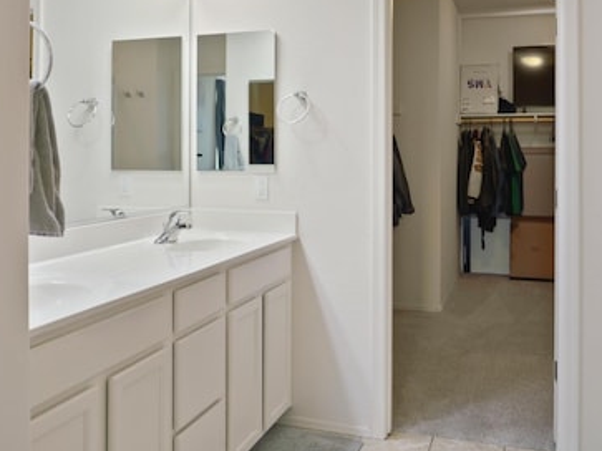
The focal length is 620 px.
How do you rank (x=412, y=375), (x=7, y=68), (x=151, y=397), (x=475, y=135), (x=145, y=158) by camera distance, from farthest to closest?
(x=475, y=135)
(x=412, y=375)
(x=145, y=158)
(x=151, y=397)
(x=7, y=68)

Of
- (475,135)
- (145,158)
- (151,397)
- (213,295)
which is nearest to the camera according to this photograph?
(151,397)

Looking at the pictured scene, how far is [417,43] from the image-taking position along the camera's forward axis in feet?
16.5

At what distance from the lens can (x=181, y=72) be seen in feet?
9.74

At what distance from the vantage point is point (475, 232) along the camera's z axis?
664 cm

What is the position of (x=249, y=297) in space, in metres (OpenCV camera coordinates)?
(-0.20, 0.28, 2.46)

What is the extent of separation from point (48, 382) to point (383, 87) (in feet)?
6.10

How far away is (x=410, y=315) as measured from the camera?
16.3ft

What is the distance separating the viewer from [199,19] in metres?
2.99

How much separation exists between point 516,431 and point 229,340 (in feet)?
4.85

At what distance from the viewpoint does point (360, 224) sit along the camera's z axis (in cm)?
282

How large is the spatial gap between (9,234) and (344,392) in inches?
84.8

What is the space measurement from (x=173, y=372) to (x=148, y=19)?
157 centimetres

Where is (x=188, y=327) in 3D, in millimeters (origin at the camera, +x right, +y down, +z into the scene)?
(-362, 321, 2010)

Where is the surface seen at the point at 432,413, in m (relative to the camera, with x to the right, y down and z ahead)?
(0.63, 0.90, 3.10)

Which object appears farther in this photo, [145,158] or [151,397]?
[145,158]

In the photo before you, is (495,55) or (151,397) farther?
(495,55)

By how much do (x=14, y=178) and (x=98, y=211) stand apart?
4.80ft

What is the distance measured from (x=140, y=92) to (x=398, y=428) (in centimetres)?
193

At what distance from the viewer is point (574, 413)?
2.61 m

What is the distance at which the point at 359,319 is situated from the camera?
286 centimetres

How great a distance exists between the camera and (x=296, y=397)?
3.00 meters

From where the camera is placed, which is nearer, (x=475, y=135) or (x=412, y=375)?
(x=412, y=375)
